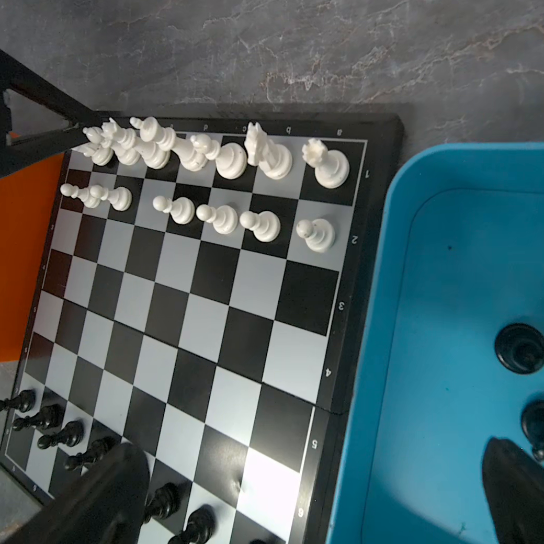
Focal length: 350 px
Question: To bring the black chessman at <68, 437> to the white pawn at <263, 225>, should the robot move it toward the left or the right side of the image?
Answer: Right

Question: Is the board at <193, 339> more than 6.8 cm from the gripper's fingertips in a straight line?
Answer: Yes

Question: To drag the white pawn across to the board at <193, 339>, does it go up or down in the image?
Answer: Down

